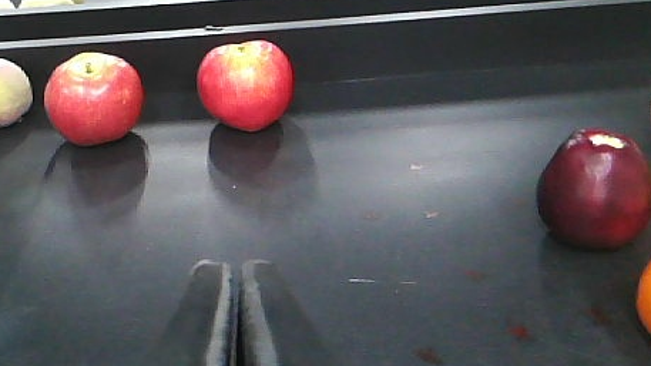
<question>Taking leftward in the camera view as positive, is the sideways position of the dark red apple minus that of the gripper positive or negative?</question>
<answer>negative</answer>
<question>Which side of the image centre is crowded by the dark red apple, right or left?</question>
<answer>right</answer>
